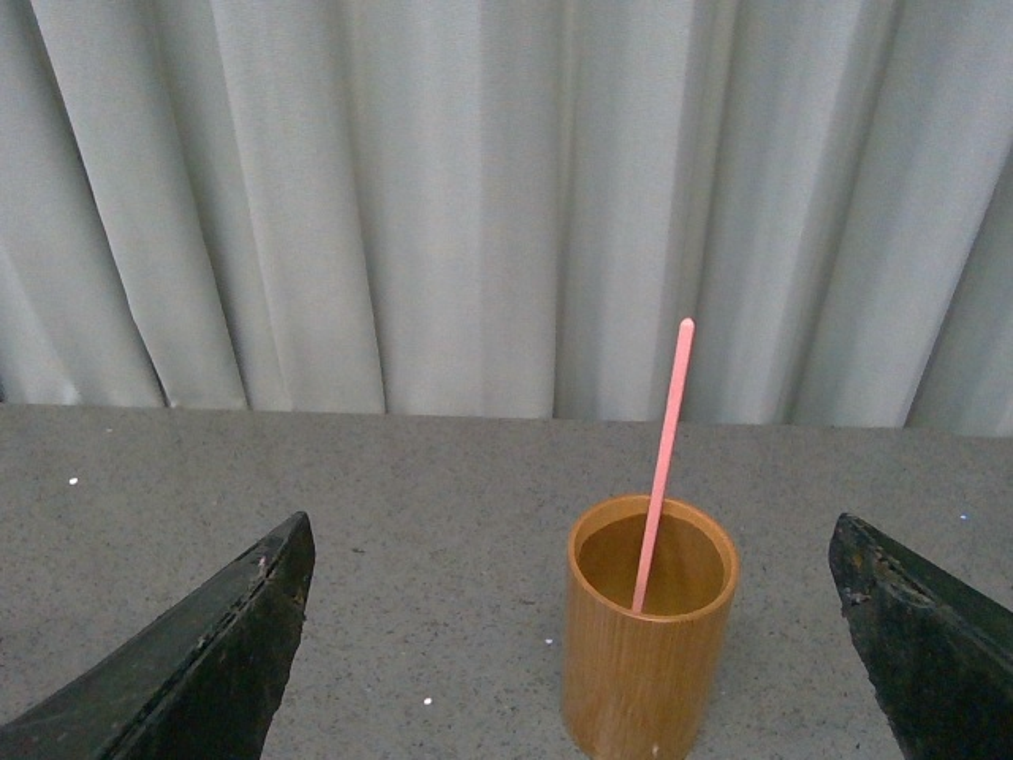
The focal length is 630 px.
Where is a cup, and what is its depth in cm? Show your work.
Pixel: (638, 672)
Opposite edges: (567, 625), (722, 631)
Size in the image = √((722 − 567)² + (631 − 625)²) = 155 px
Physical size ≈ 7.2 cm
Depth = focal length × physical size ÷ size in the image = 630 × 7.2 ÷ 155 = 29.3 cm
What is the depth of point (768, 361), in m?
0.593
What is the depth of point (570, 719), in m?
0.346
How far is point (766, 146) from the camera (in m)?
0.521
